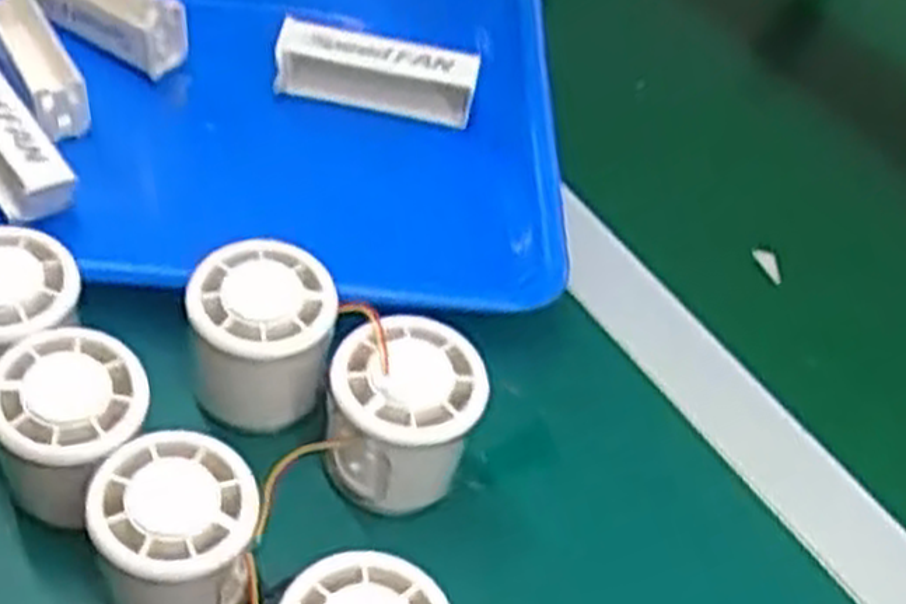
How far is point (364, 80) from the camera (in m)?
0.557
